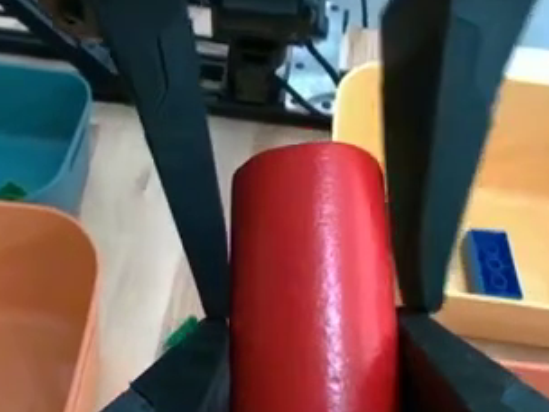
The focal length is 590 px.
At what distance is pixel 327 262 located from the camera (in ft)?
0.318

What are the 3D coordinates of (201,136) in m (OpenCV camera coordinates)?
(-0.013, -0.012, 0.101)

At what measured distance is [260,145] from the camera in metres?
0.574

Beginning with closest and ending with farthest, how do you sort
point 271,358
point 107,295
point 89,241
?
1. point 271,358
2. point 89,241
3. point 107,295

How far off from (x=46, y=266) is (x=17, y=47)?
317 mm

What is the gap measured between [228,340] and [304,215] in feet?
0.081

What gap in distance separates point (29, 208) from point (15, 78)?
197 mm

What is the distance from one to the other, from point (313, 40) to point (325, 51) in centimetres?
2.1

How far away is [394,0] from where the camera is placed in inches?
5.19

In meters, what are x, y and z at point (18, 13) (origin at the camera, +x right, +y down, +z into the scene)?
(-0.230, -0.172, 0.517)

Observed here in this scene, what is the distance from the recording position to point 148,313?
1.460 feet

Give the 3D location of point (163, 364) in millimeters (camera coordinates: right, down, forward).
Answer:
(-16, 22, 81)

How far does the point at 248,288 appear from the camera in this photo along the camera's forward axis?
9.9 centimetres

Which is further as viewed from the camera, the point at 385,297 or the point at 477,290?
the point at 477,290

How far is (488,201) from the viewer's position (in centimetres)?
54.7

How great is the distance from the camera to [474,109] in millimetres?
107

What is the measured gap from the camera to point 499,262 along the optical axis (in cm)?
47.6

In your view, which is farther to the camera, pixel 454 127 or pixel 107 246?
pixel 107 246

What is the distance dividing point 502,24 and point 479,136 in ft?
0.063

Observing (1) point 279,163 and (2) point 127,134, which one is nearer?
(1) point 279,163

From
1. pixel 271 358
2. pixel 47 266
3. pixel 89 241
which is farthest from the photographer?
pixel 47 266

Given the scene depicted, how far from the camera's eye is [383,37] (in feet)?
0.448

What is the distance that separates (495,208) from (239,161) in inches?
9.33
